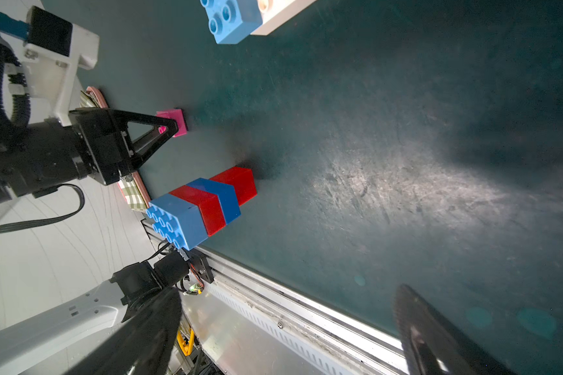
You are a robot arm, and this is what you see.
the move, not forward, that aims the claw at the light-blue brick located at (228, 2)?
Just 3.5 centimetres to the left and 11.9 centimetres up.
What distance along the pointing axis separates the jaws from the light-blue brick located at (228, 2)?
Around 10.9 centimetres to go.
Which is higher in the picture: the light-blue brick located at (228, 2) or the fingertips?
The light-blue brick located at (228, 2) is higher in the picture.
